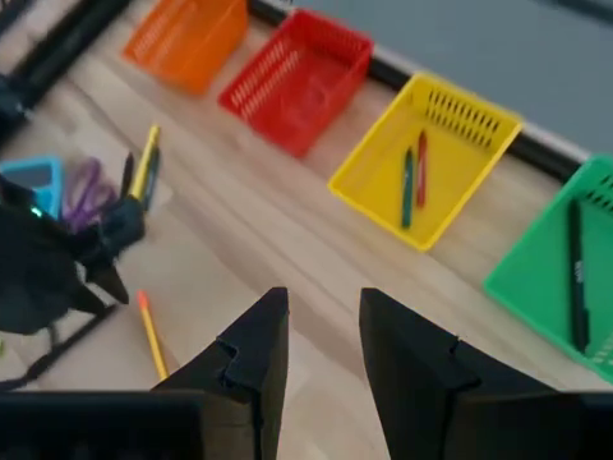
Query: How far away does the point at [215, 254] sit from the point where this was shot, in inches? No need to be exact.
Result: 18 inches
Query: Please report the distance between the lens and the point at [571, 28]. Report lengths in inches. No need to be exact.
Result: 53 inches
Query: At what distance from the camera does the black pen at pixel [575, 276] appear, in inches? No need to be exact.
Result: 15 inches
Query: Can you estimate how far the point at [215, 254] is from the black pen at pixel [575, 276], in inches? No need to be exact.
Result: 14 inches
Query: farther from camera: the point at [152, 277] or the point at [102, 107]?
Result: the point at [102, 107]
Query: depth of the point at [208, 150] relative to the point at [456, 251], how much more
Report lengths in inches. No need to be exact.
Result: 4 inches
